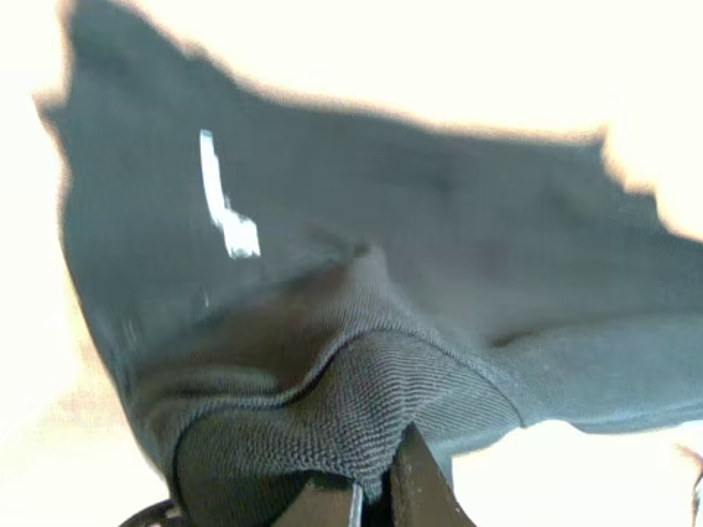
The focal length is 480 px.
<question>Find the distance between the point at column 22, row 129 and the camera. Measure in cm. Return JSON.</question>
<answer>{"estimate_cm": 32.2}</answer>
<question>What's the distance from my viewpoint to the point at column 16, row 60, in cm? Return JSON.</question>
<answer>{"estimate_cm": 32.4}</answer>
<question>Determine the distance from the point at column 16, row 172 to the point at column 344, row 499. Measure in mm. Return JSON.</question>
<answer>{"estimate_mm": 347}</answer>
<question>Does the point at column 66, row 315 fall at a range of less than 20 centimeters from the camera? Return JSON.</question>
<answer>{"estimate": false}</answer>
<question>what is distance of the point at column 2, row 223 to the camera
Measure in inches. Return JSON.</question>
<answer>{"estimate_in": 12.3}</answer>
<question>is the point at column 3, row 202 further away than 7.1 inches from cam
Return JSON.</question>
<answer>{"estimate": true}</answer>
